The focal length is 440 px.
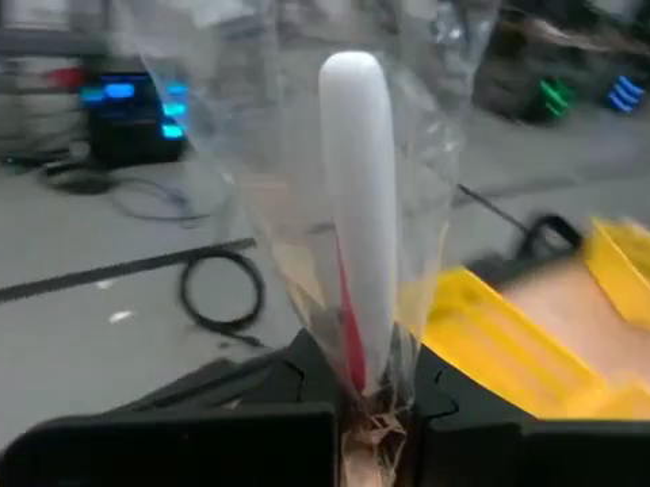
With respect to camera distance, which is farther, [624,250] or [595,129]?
[595,129]

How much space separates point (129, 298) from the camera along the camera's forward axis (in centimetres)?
147.8

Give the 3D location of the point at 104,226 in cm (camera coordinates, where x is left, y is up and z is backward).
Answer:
(90.3, 7.0, -176.5)

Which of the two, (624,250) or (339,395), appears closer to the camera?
(339,395)

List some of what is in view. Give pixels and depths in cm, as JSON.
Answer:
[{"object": "wrapped toothbrush", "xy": [358, 259], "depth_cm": 7.2}]

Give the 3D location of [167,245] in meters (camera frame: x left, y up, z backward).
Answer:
(0.640, -0.008, -1.757)

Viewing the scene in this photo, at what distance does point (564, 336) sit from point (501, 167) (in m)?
3.111

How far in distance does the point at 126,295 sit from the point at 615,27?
531.5cm

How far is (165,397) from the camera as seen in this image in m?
0.288

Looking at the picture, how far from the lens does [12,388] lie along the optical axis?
1131mm

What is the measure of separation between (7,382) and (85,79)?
1.395 metres

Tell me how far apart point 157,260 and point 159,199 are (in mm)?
449

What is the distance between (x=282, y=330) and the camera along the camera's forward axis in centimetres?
151.5

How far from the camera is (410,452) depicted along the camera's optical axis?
2.57 inches

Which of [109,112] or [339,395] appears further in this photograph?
[109,112]

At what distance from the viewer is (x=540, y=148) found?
386.7cm

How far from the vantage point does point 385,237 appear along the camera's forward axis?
0.233 ft

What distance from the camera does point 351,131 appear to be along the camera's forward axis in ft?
0.221
